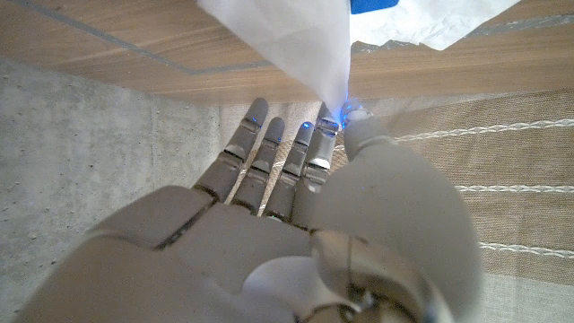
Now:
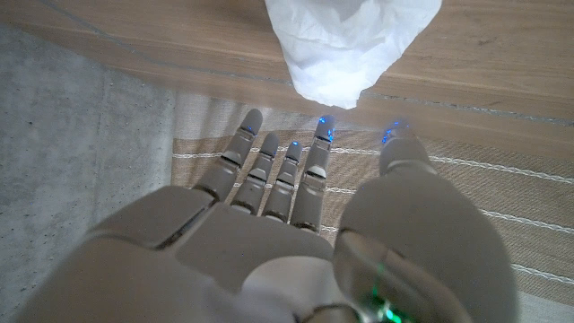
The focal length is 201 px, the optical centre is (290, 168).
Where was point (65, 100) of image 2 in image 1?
[118, 137]
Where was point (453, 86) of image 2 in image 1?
out of view
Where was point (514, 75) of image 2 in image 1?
out of view
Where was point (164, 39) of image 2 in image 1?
[196, 26]
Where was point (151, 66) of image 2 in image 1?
[189, 80]
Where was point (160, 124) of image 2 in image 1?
[208, 144]
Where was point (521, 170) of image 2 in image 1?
out of view
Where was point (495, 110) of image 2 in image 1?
out of view
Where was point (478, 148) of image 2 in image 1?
out of view
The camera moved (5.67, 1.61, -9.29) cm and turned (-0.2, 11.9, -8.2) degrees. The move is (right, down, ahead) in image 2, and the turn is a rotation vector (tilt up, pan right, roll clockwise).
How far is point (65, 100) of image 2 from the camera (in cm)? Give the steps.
Match in image 1: (118, 137)
Lens distortion: small
Corrected for the turn = (118, 137) rotated by (0.2, -11.9, 8.2) degrees = (37, 95)
Shift in x = 37 − 65 = -28 px
Pixels from centre = 37 − 290 = -253 px
Depth = (focal length × move right − pixels from centre × move ahead) / shift = (201 × 5.67 − (-253) × (-9.29)) / (-28) = (1139.67 − 2350.37) / (-28) = -1210.7 / (-28) = 43.2 cm
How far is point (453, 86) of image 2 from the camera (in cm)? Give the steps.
Match in image 1: out of view, so can't triangulate
Depth ≈ 22.3 cm
